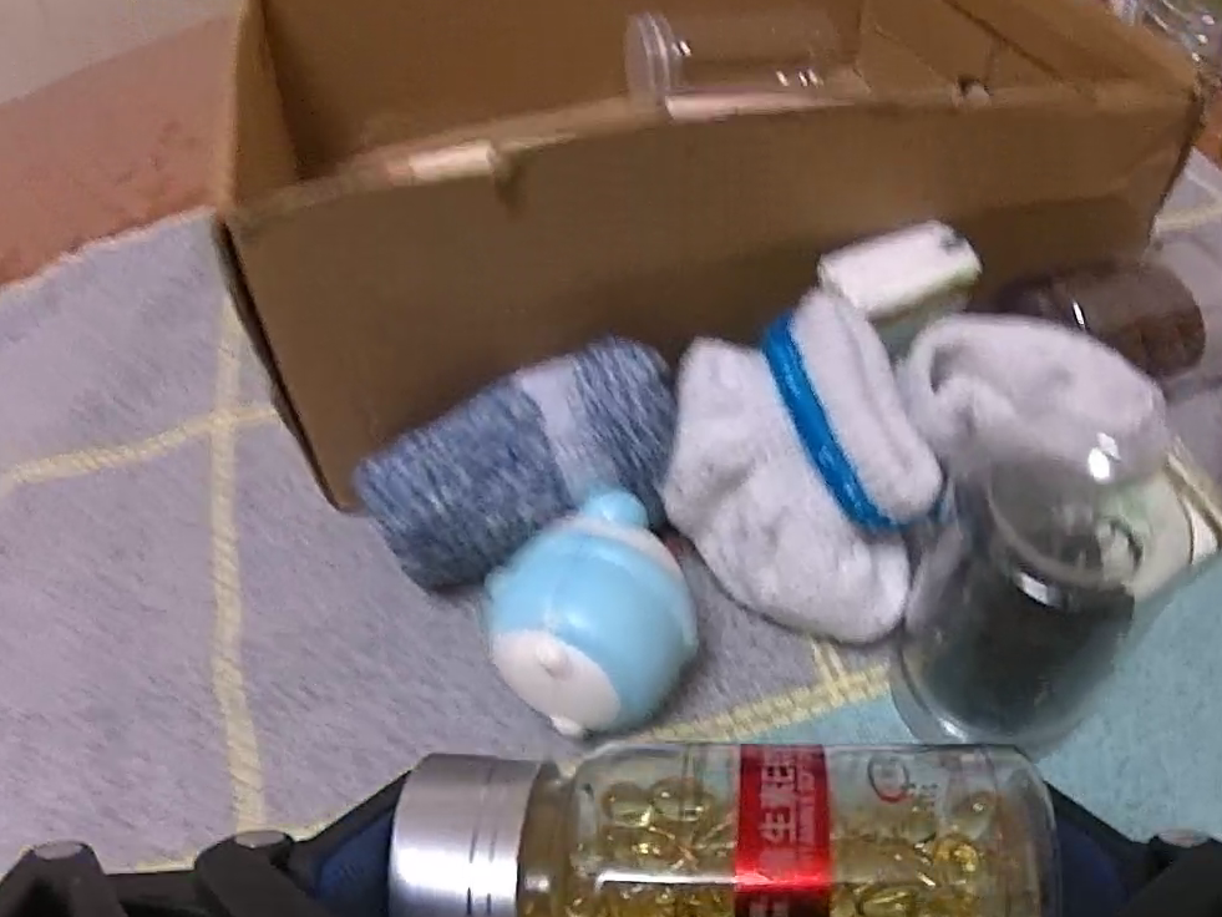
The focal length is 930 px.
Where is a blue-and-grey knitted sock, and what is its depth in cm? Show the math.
Position in the image: (455, 495)
Opposite edges: (379, 525), (673, 412)
Apparent span = √((673 − 379)² + (525 − 412)²) = 315 px
Real span ≈ 7.4 cm
Distance from the camera = focal length × real span ÷ apparent span = 930 × 7.4 ÷ 315 = 21.8 cm
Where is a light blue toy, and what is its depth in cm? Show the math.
Position in the image: (593, 629)
Opposite edges: (534, 538), (655, 709)
Apparent span = √((655 − 534)² + (709 − 538)²) = 209 px
Real span ≈ 4.5 cm
Distance from the camera = focal length × real span ÷ apparent span = 930 × 4.5 ÷ 209 = 20.0 cm
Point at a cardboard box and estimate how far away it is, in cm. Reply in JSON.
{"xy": [558, 218], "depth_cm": 19.9}
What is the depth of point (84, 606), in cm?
23.1
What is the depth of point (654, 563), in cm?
20.2
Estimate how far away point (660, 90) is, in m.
0.350
